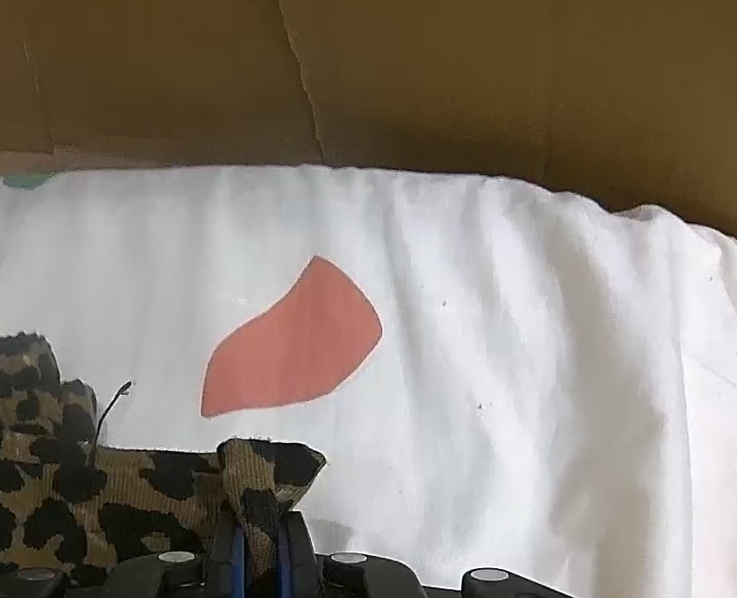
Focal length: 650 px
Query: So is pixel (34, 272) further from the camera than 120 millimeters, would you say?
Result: Yep.
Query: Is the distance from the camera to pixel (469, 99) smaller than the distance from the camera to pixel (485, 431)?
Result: Nope.
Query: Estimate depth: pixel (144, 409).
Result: Somewhere near 220 millimeters.
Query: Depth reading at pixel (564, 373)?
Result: About 213 millimeters from the camera.
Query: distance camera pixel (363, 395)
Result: 219 millimeters, roughly.
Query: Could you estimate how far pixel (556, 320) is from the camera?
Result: The depth is 227 millimeters.
